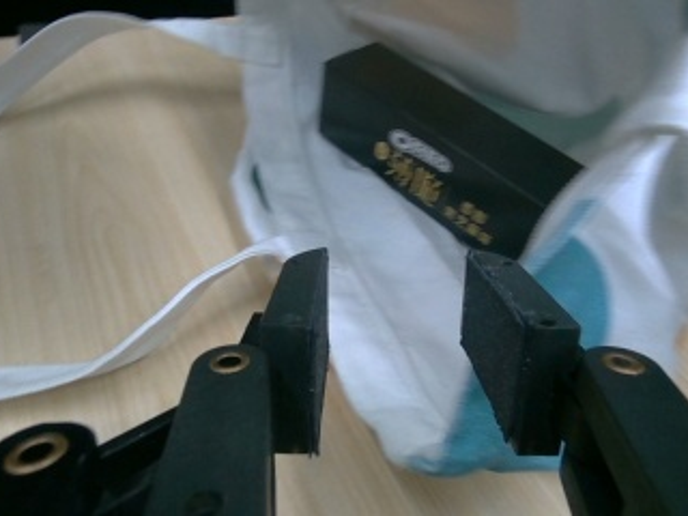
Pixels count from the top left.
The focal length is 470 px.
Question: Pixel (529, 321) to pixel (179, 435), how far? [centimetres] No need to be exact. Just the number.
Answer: 5

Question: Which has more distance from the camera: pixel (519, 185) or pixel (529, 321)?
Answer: pixel (519, 185)

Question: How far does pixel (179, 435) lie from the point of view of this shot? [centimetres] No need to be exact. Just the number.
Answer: 6

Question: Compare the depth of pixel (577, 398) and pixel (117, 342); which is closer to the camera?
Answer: pixel (577, 398)

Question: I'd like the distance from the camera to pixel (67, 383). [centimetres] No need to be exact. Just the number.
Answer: 20

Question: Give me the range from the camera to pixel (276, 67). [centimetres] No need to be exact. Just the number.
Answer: 30

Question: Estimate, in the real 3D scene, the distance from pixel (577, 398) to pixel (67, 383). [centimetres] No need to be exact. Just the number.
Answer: 20

